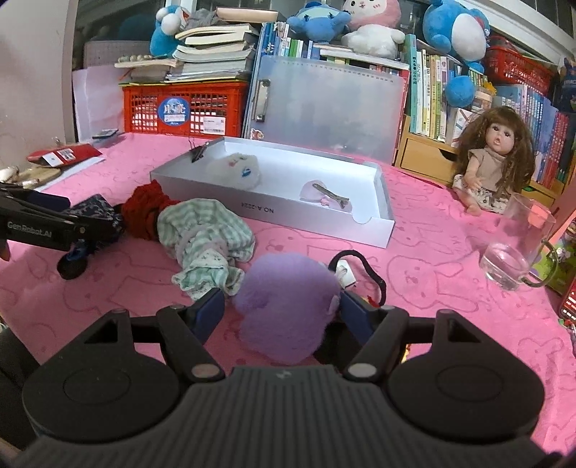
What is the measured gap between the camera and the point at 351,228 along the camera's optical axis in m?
0.276

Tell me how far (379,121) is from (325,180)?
0.226 m

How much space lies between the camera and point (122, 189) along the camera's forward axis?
335 mm

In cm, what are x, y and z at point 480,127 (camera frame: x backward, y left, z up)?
(-41.8, -40.5, 21.0)

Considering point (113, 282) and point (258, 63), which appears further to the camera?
point (258, 63)

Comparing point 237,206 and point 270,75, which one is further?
point 270,75

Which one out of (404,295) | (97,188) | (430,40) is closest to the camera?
(404,295)

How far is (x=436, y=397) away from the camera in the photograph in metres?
0.042

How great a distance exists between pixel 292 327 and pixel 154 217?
162 millimetres

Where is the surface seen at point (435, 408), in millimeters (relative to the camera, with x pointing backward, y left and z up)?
(-39, -31, -37)

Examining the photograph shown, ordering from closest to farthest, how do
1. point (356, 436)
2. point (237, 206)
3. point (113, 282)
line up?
point (356, 436) → point (113, 282) → point (237, 206)

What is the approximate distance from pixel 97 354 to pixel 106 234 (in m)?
0.181

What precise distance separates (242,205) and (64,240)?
19.0cm

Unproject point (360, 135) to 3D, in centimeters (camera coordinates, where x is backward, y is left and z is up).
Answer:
(-54.1, -16.3, 20.1)

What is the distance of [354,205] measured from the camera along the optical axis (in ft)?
1.187

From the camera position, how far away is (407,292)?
225 millimetres

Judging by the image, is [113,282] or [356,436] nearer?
[356,436]

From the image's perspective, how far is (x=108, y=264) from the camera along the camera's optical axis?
20.9 centimetres

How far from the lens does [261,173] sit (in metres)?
0.416

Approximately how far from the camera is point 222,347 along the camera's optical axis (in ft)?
0.530

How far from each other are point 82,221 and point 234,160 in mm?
217

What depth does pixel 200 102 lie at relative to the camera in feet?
1.899

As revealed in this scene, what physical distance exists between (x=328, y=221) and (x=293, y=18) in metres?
0.538
